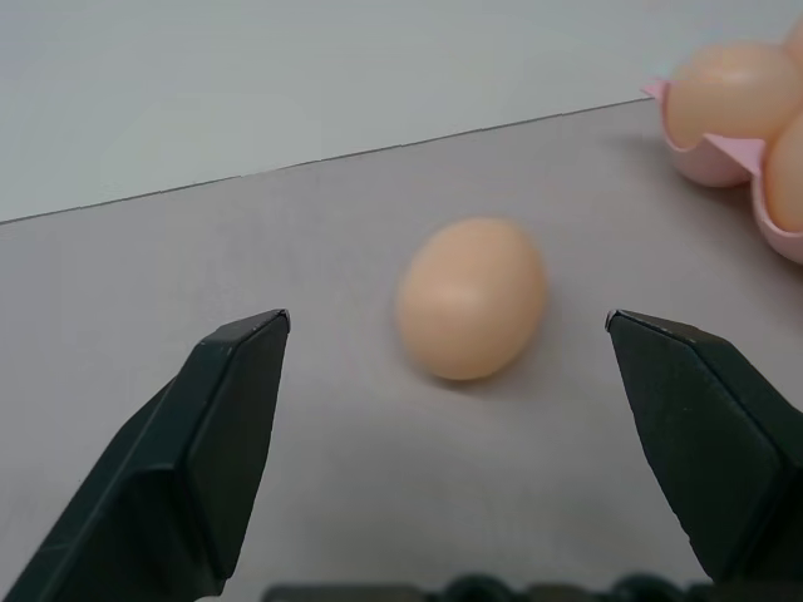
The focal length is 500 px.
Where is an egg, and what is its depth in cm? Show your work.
Pixel: (473, 297)
Edge pixels: (471, 218), (471, 379)
Size in pixels = 379 - 218 = 161 px
Real size ≈ 4.5 cm
Distance = focal length × real size / size in pixels = 500 × 4.5 / 161 = 14.0 cm
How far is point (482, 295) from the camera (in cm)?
12.9
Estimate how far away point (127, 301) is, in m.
0.173
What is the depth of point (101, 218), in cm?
20.3
